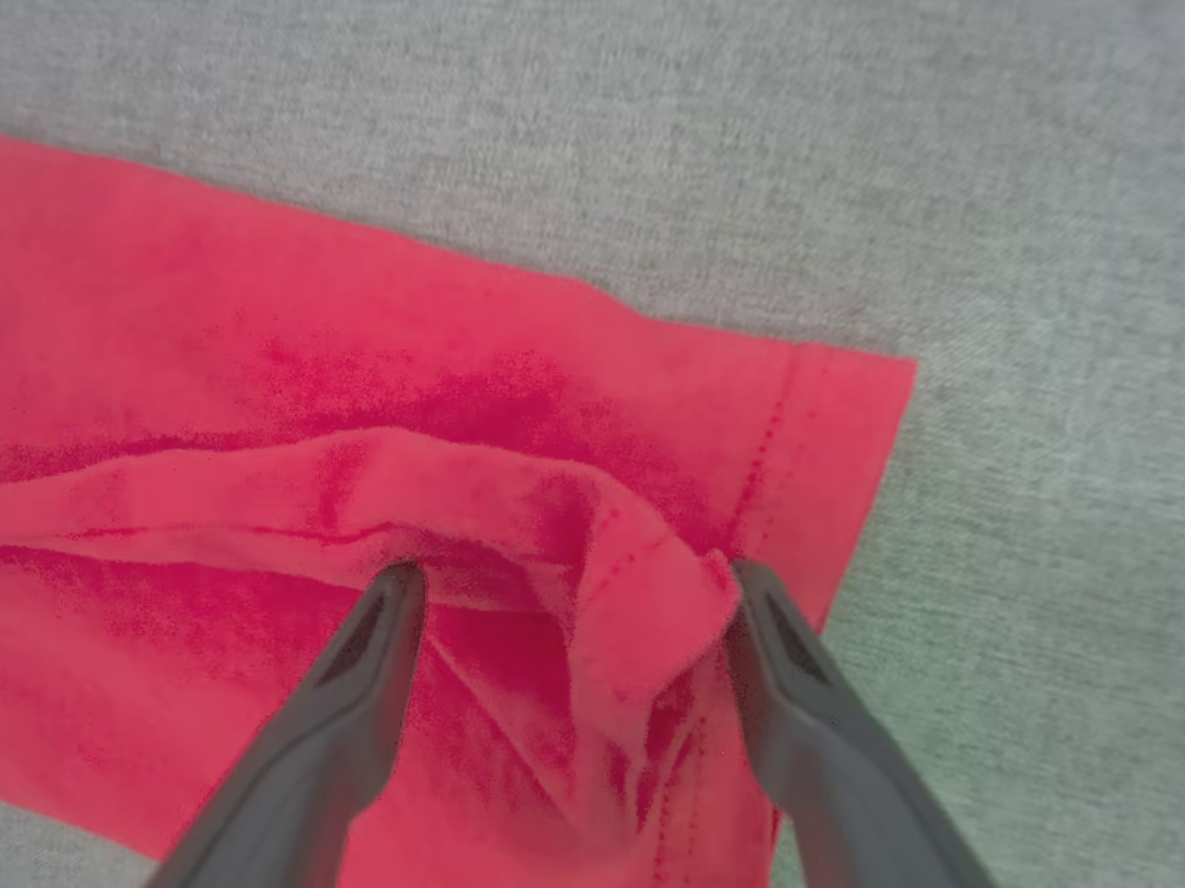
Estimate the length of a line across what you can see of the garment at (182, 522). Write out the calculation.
True size ≈ 12.9 cm
Edges: (103, 835), (264, 202)
Size in pixels = √((264 - 103)² + (835 - 202)²) = 653 px
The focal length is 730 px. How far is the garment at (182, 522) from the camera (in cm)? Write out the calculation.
Distance from the camera = focal length × true size / size in pixels = 730 × 12.9 / 653 = 14.4 cm
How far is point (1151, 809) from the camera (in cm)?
11.5
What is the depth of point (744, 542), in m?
0.12
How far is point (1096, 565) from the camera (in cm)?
11.7
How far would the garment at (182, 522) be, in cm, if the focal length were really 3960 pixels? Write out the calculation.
Distance from the camera = focal length × true size / size in pixels = 3960 × 12.9 / 653 = 78.2 cm
